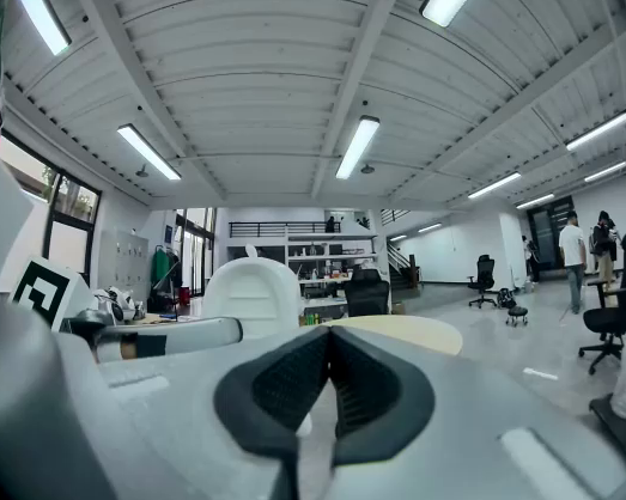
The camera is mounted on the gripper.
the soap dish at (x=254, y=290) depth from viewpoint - 0.17 metres
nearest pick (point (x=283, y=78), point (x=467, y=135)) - point (x=283, y=78)
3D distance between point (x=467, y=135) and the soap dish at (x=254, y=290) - 3.08 metres
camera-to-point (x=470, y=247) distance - 4.11 metres
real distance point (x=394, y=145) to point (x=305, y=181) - 1.73 metres
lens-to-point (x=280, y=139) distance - 2.12 metres
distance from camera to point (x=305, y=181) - 3.29 metres
